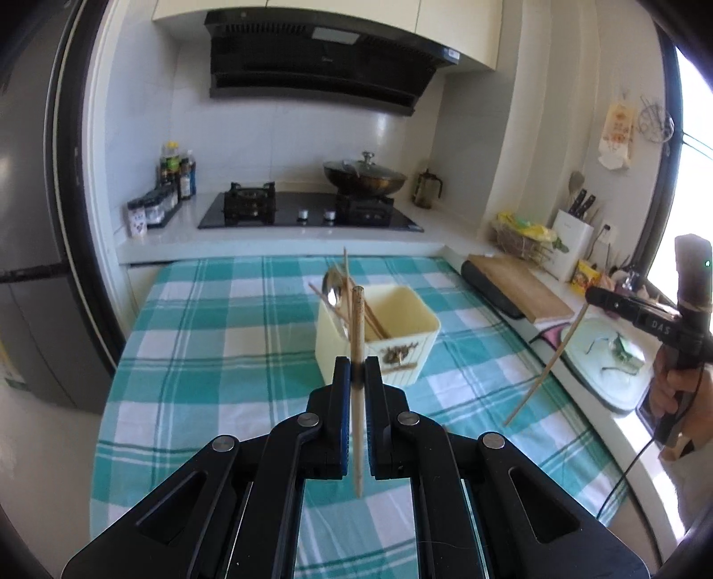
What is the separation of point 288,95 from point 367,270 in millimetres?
805

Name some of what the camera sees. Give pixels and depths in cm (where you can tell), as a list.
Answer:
- cream utensil holder [401, 352]: 37.4 cm
- pale chopstick [358, 401]
- checked tablecloth [201, 339]: 45.2 cm
- spoon [332, 290]: 40.8 cm

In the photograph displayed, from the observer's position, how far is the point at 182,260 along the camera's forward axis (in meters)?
0.650

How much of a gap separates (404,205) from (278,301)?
2.892 feet

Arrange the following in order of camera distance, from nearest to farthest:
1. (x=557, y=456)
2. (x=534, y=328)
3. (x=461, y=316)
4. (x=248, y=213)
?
(x=557, y=456) → (x=534, y=328) → (x=461, y=316) → (x=248, y=213)

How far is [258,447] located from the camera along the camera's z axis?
0.064 meters

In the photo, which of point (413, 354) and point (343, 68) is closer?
point (413, 354)

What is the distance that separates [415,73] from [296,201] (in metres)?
0.746

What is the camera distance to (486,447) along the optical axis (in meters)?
0.057

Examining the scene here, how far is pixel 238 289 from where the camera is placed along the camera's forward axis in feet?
1.960

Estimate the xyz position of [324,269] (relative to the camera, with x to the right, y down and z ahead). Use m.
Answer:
(-0.078, -0.067, 0.721)

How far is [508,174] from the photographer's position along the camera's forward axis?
35.05 inches

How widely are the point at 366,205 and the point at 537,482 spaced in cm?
101.4

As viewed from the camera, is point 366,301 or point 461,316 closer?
point 366,301

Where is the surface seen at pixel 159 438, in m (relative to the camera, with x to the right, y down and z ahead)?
(-0.274, 0.202, 0.275)

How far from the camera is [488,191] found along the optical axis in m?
0.932

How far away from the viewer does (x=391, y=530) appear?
0.240 m

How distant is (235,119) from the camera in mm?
922
